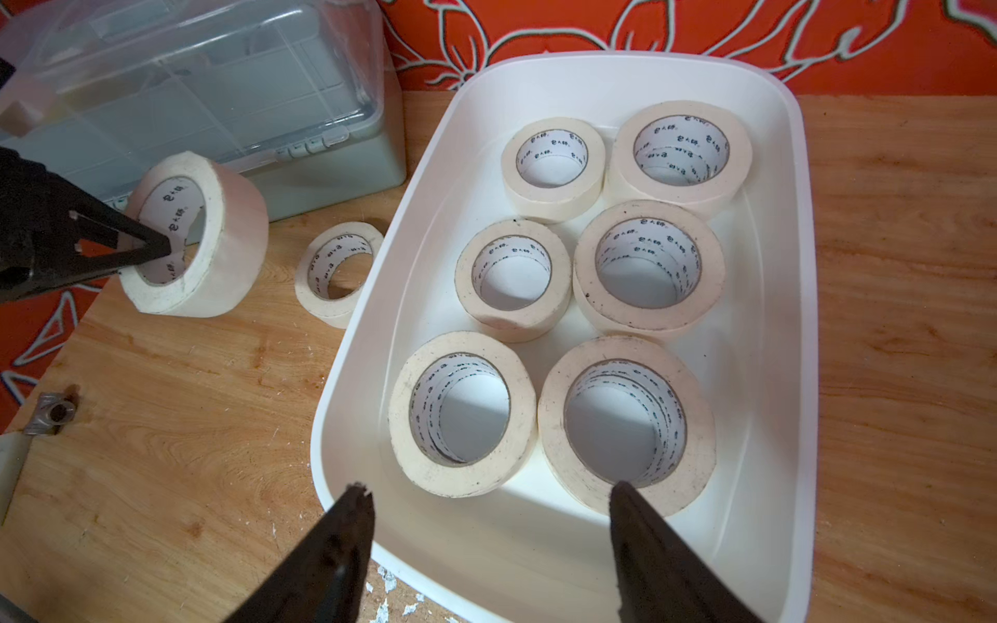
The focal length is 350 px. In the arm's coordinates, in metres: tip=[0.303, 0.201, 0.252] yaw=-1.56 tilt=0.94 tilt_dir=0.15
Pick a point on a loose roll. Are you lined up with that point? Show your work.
Loose roll: pixel (337, 272)
Spot straight below the gripper: (541, 498)
Error right in the image: about -0.241 m
Error up in the image: about 0.234 m
Image right, in the arm's axes = (cos(yaw), sin(yaw)) = (cos(-1.56), sin(-1.56)) = (0.011, -1.000)
Image up, in the arm's axes = (-sin(yaw), cos(yaw)) = (1.000, 0.011)
Move = error right * image right + error up * image up = -0.241 * (0.011, -1.000) + 0.234 * (1.000, 0.011) = (0.231, 0.244) m
Goal = tip + move = (0.303, 0.201) + (0.231, 0.244) = (0.534, 0.445) m
Length of the move = sqrt(0.231^2 + 0.244^2) = 0.336 m
Lined up (within 0.02 m)? 0.336 >= 0.02, so no
